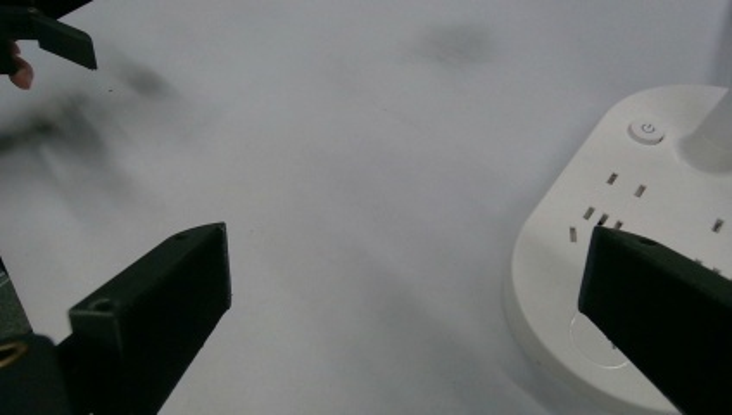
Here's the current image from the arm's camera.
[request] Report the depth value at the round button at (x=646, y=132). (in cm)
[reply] 18.9 centimetres
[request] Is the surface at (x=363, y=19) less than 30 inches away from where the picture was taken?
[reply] Yes
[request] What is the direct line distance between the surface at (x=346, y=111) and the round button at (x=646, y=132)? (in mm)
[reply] 184 millimetres
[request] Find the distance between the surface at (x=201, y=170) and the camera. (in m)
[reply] 0.276 metres
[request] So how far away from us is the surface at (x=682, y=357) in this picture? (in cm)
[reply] 6.8 centimetres
